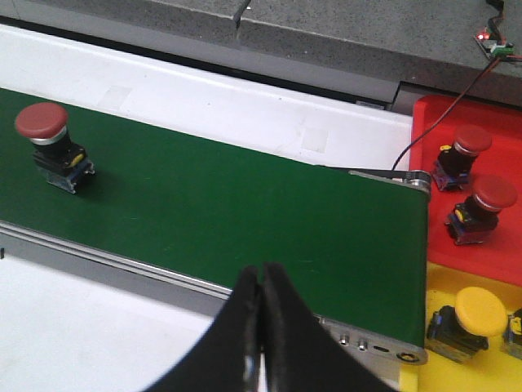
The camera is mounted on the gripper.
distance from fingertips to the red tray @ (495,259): 38 centimeters
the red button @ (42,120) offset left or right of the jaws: 17 centimeters to the left
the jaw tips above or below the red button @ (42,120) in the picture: below
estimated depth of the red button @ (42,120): 32 centimeters
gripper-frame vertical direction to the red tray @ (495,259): down
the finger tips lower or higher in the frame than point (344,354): higher
